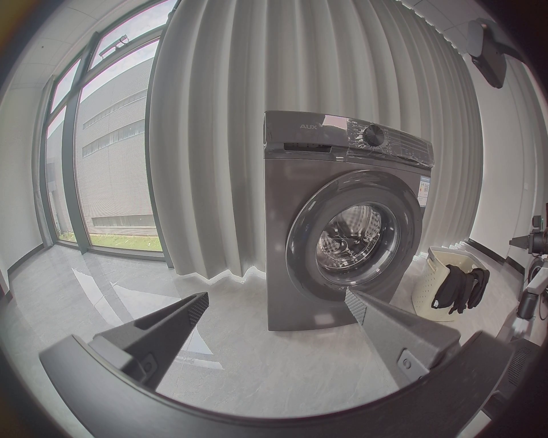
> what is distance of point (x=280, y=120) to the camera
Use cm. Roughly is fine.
32 centimetres
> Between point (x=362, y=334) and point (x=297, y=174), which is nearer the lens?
point (x=297, y=174)
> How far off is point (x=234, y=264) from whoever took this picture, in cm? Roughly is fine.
92 centimetres
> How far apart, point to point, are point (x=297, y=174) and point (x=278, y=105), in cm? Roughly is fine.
57 centimetres
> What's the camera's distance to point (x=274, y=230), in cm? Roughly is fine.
41 centimetres
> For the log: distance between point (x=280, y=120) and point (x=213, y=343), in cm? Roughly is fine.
86 centimetres
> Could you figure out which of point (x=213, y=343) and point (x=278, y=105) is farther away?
point (x=278, y=105)
